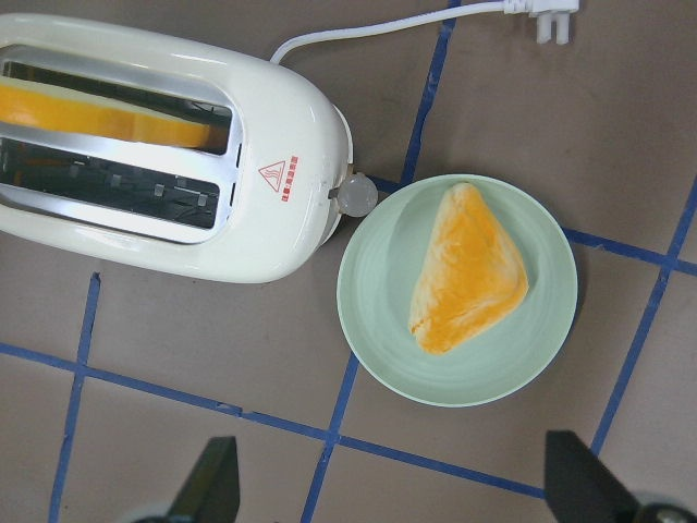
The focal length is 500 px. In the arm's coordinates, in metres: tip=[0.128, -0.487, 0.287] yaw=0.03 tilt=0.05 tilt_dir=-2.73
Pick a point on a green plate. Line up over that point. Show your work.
Green plate: at (485, 369)
Spot straight below the gripper: (381, 291)
Error right in the image ≈ 0.092 m
Error up in the image ≈ -0.072 m
Image right, in the arm's axes = (cos(yaw), sin(yaw)) = (cos(0.03), sin(0.03)) = (1.000, 0.030)
Image up, in the arm's axes = (-sin(yaw), cos(yaw)) = (-0.030, 1.000)
Move = error right × image right + error up × image up = 0.092 × (1.000, 0.030) + (-0.072) × (-0.030, 1.000) = (0.094, -0.069) m
Target = tip + move = (0.128, -0.487) + (0.094, -0.069) = (0.222, -0.556) m
Length of the move = √(0.094² + (-0.069)²) = 0.117 m
Lined up before moving (within 0.02 m)? 0.117 ≥ 0.02, so no
